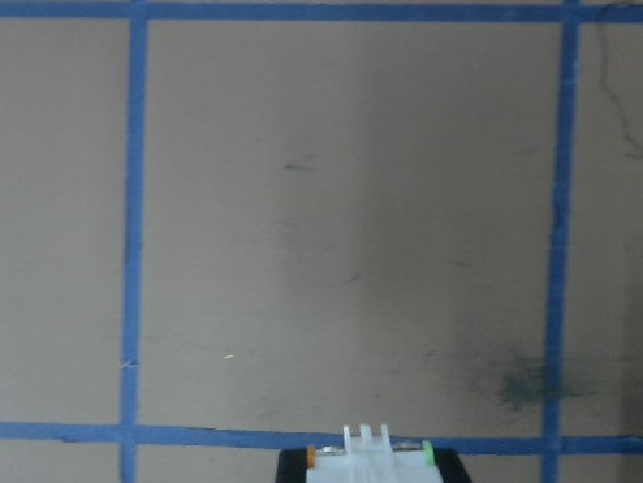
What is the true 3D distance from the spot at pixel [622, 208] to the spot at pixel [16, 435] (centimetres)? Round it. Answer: Estimated: 37 cm.
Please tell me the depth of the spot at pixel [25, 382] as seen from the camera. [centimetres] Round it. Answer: I'd estimate 35 cm.
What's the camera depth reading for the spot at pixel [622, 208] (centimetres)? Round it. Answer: Its depth is about 34 cm.
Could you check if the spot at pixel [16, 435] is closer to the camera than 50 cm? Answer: Yes.
